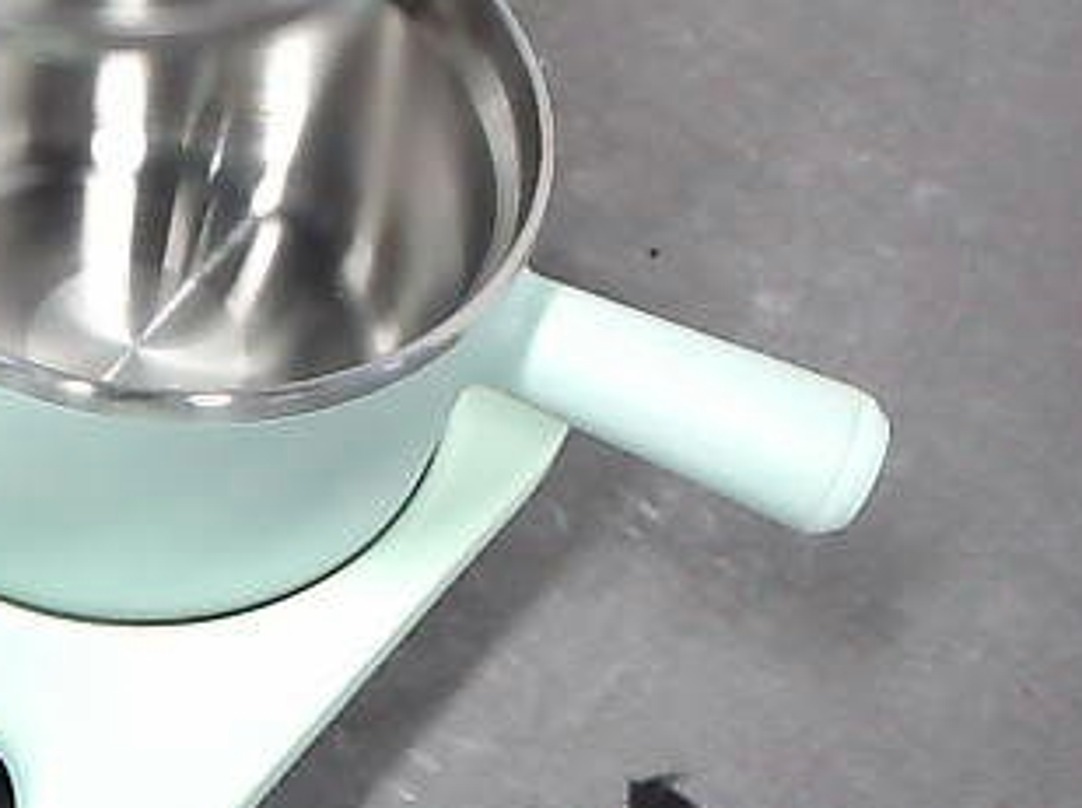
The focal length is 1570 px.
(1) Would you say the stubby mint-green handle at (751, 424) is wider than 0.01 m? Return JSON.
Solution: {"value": true}
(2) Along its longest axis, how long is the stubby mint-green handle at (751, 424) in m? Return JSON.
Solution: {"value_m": 0.077}
